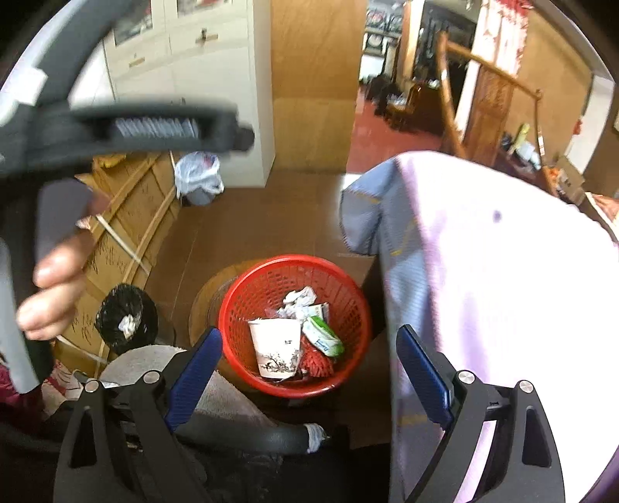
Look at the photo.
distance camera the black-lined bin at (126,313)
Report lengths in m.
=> 0.744 meters.
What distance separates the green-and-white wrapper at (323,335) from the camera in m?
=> 0.339 meters.
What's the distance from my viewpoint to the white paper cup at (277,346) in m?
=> 0.318 meters.
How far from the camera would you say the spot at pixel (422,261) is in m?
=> 0.149 meters.
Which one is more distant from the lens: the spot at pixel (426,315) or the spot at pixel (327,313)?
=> The spot at pixel (327,313).
